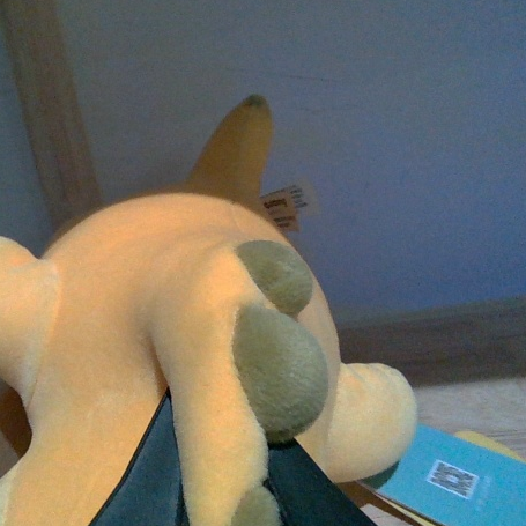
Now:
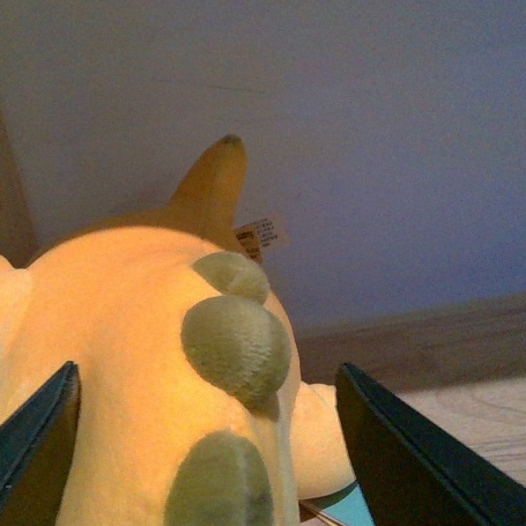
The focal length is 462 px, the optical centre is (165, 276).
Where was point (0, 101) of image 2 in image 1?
[76, 90]
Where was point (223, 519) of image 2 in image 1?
moved
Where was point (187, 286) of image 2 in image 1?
moved
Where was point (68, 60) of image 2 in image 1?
[143, 50]
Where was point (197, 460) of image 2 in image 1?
moved
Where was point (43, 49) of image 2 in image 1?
[119, 39]
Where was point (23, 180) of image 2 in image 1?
[95, 167]
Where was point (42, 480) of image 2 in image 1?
on the gripper
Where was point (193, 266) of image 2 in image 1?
moved
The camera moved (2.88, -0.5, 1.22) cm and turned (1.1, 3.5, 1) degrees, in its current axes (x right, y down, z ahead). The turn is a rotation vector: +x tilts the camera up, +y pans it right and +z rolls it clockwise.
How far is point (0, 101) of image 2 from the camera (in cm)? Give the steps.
In image 1: (76, 90)
Lens distortion: small
Without the rotation = (76, 90) rotated by (-1.1, -3.5, -1) degrees = (44, 100)
Disparity in x = 44 - 0 = 44 px
Pixels from centre = 44 - 165 = -121 px
Depth = (focal length * move right - pixels from centre * move ahead) / disparity = (462 * 2.88 - (-121) * 1.22) / 44 = (1330.56 - (-147.62)) / 44 = 1478.18 / 44 = 33.6 cm
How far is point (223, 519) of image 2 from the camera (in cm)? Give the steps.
In image 1: it moved, so can't triangulate
Depth by eye ≈ 7.4 cm
